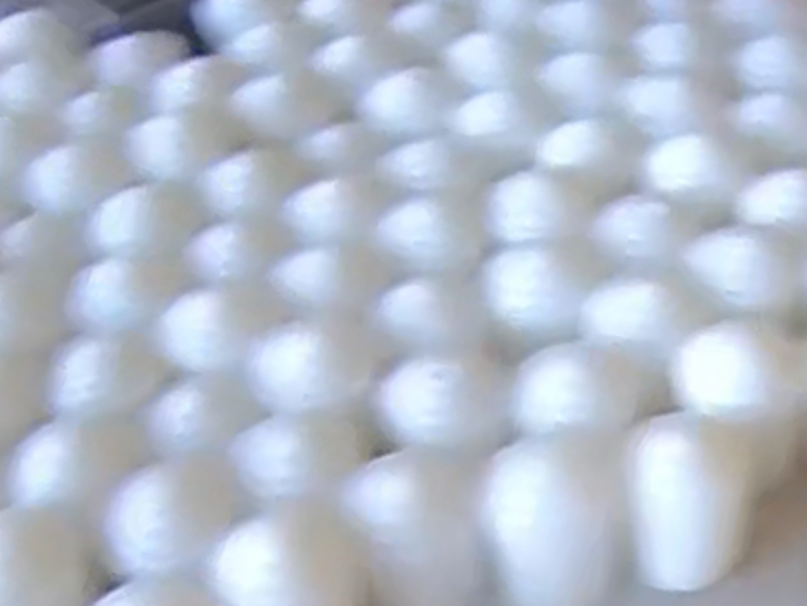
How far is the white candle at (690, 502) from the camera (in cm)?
38.9
